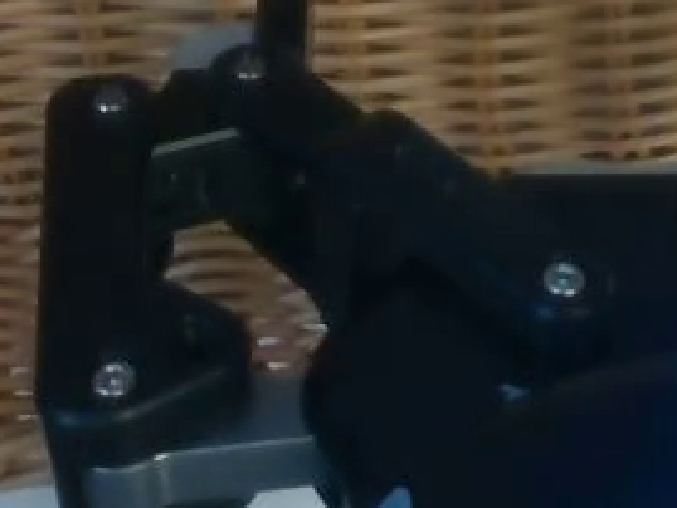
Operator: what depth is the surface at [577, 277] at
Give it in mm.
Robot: 136
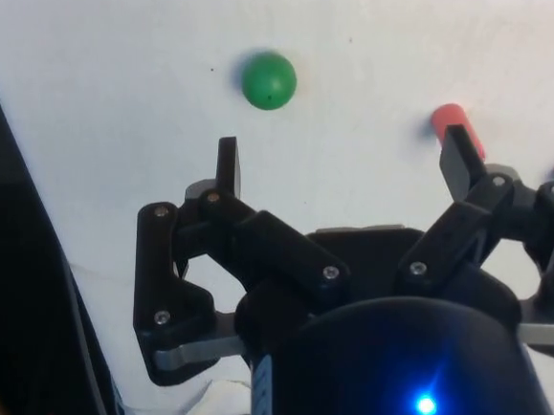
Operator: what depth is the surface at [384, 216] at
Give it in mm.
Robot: 605
